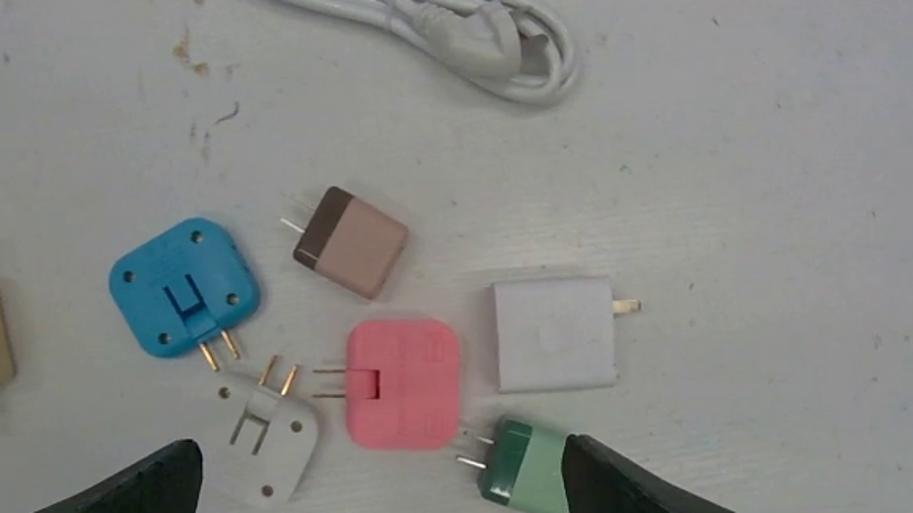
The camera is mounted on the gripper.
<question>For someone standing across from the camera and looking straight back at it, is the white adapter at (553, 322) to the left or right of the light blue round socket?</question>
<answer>left</answer>
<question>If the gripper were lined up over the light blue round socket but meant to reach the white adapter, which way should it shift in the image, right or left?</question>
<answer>right</answer>
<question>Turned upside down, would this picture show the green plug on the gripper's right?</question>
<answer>no</answer>
